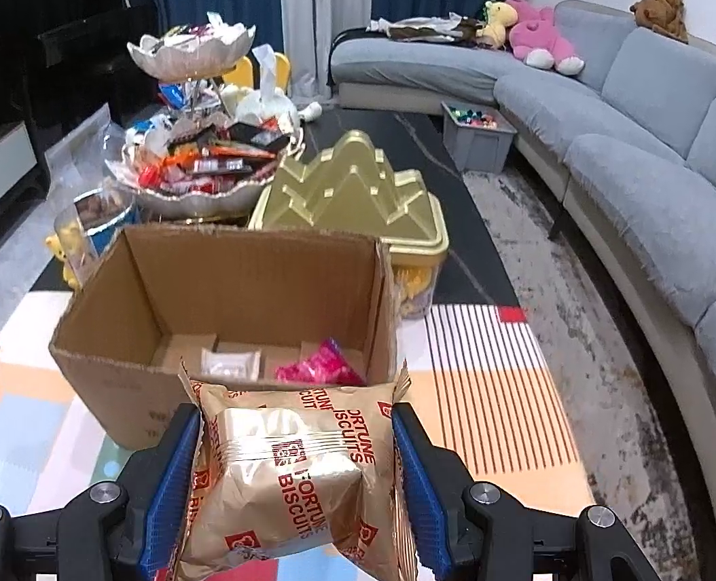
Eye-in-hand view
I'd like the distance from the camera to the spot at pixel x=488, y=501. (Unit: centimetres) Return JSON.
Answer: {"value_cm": 7.2}
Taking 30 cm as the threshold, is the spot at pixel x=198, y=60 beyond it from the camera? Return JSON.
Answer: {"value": true}
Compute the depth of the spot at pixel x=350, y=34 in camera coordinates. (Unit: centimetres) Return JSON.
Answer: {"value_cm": 197.1}
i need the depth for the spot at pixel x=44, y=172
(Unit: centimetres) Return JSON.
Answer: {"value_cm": 141.2}
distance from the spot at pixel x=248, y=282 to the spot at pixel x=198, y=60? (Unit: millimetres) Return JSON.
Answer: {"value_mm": 352}
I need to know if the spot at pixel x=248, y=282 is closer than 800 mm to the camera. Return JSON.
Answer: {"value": true}
